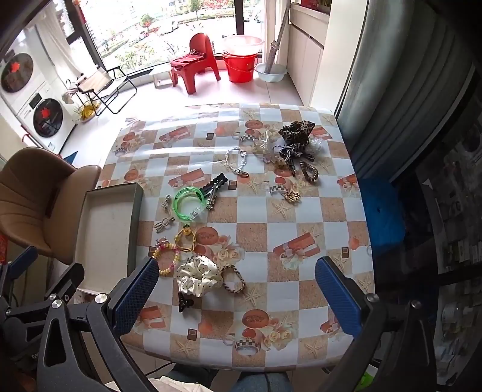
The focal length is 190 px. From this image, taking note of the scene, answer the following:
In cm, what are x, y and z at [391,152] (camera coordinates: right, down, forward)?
(55.6, -19.1, 47.1)

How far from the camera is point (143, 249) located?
15.29 inches

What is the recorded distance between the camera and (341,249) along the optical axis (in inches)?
14.26

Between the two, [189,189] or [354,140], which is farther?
[354,140]

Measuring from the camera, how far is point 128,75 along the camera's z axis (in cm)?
157.8

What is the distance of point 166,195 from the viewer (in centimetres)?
44.2

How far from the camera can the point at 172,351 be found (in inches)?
11.15

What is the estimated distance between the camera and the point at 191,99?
1482 millimetres

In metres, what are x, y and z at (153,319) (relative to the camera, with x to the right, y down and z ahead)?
(-0.180, 0.247, 0.320)

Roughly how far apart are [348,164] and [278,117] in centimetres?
25.6

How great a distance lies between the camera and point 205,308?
0.331 metres

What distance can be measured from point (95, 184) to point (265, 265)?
2.562 feet

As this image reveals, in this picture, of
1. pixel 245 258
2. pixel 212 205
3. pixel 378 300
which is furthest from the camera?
pixel 212 205

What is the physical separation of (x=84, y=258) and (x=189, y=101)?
1.560 meters

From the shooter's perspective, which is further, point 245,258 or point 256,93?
point 256,93

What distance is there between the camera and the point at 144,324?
311 mm

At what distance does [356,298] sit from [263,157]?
43.8 cm
